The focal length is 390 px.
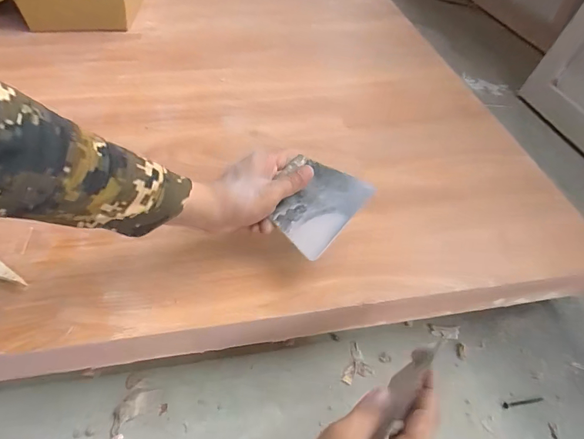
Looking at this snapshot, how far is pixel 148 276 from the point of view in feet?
1.414

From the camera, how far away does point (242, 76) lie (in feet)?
2.336

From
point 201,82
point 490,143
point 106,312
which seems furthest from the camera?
point 201,82

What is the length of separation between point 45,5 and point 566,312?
105.6 cm

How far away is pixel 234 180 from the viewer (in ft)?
1.324

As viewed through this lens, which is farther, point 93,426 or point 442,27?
point 442,27

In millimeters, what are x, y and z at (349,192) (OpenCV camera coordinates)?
(63, -30, 428)

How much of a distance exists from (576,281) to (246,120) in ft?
1.629

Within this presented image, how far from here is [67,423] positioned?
42.4 cm

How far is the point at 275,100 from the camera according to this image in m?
0.656

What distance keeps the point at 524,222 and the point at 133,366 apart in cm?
51.8

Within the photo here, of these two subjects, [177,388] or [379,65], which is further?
[379,65]

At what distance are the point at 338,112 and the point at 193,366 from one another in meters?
0.439

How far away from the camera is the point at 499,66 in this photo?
3.447 ft

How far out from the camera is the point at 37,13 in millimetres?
782

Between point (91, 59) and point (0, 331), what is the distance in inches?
21.98

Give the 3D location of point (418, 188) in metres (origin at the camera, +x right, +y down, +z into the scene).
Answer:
(0.170, -0.042, 0.519)

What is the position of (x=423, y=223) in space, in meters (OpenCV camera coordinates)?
(0.164, 0.005, 0.481)

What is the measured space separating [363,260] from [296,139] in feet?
0.772

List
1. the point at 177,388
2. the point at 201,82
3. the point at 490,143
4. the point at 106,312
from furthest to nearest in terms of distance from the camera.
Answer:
the point at 201,82 > the point at 490,143 > the point at 177,388 > the point at 106,312

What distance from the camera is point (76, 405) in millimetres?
435

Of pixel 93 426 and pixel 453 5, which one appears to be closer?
pixel 93 426

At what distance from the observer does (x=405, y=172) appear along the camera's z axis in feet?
1.766
